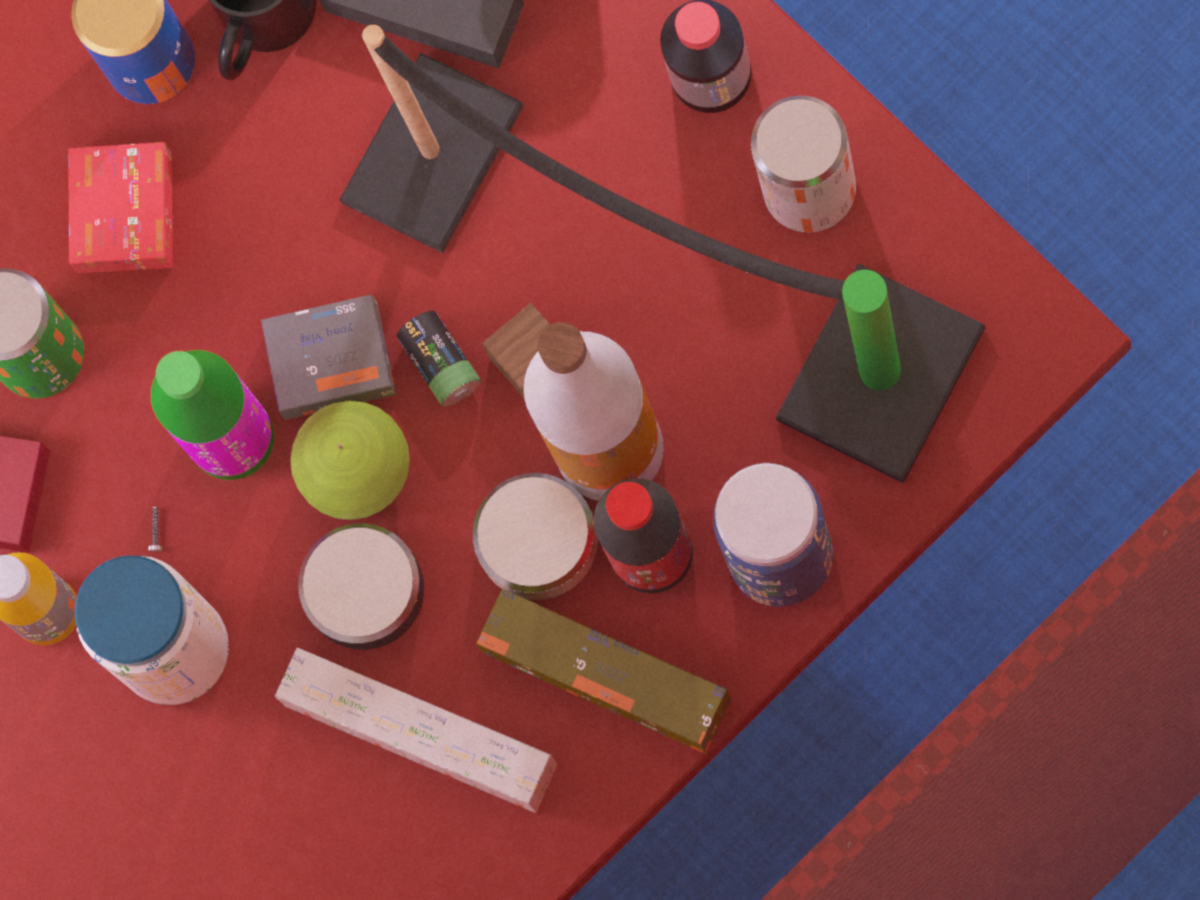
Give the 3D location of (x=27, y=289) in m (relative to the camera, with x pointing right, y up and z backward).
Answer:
(-0.396, 0.111, -3.150)

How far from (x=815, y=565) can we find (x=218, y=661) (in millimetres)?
426

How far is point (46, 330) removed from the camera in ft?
10.334

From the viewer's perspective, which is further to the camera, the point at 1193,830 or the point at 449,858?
the point at 1193,830

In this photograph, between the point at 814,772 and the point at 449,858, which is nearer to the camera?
the point at 449,858

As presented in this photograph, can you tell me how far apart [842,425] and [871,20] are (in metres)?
0.918

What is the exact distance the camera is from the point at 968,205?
10.556 feet

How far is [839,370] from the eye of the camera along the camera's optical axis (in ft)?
10.451

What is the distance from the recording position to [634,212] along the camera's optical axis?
3099 mm

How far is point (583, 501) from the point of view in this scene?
3167 mm

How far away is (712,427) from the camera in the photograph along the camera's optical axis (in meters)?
3.202

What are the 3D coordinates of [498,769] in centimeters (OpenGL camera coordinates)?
(-7.0, -21.9, -312.0)

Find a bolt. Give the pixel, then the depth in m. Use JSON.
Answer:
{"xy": [155, 532], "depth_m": 3.222}

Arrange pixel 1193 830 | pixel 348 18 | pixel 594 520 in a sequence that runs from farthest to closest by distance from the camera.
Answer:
pixel 1193 830 > pixel 348 18 > pixel 594 520

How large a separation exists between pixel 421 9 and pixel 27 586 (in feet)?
1.668

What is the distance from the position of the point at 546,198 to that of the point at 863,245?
230 millimetres

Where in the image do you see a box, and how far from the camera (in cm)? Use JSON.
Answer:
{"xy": [604, 671], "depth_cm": 313.0}

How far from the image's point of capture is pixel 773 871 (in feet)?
12.662

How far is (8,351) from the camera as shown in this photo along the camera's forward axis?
314.1 cm
